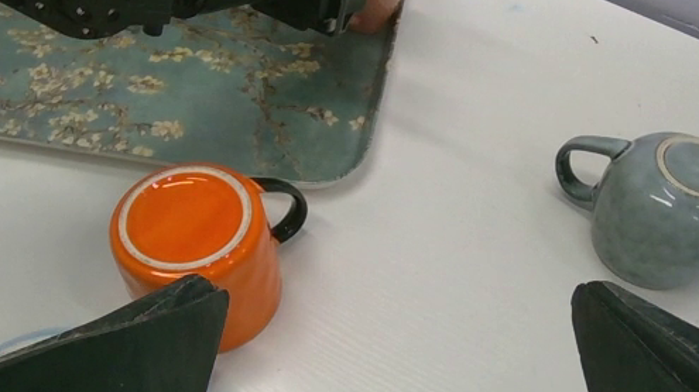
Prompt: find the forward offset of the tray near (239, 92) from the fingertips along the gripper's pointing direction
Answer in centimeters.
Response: 31.1 centimeters in the pointing direction.

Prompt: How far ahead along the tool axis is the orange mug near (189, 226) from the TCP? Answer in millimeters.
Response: Still 122 millimeters.

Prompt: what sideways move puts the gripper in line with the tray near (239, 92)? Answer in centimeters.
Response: Close to 13.5 centimeters left.

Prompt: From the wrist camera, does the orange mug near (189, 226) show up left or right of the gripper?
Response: I'd say left.

